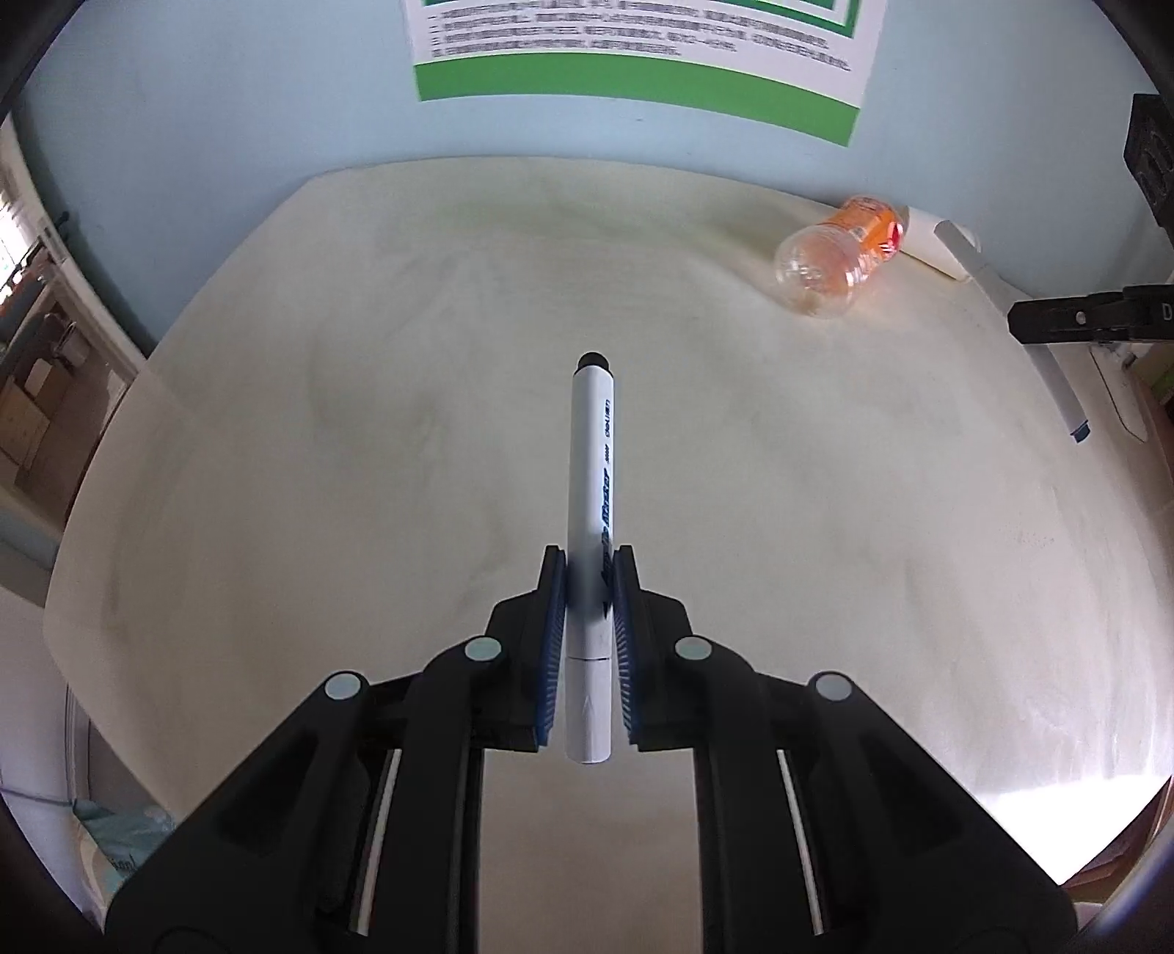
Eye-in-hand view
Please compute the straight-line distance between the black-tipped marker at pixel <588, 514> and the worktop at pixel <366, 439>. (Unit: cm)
17.7
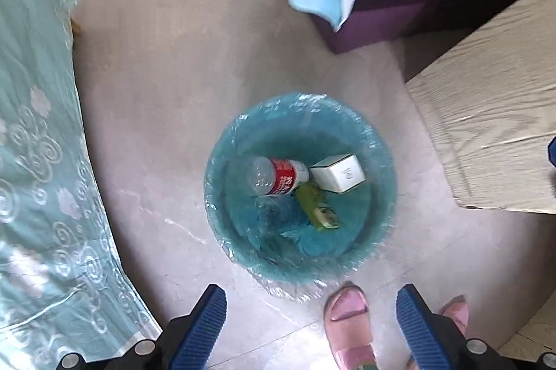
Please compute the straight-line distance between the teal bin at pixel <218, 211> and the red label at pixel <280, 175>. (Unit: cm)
14.1
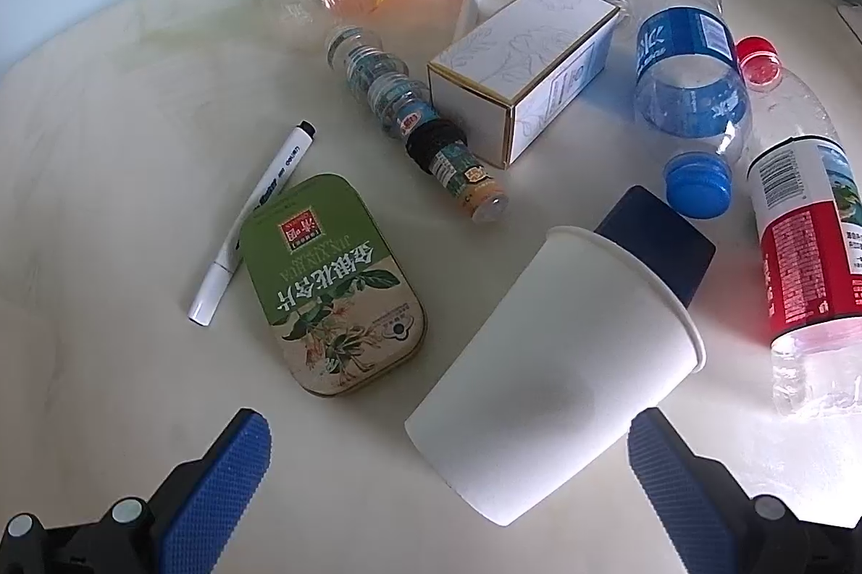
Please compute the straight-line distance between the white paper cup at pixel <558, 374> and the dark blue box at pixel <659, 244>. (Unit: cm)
8.8
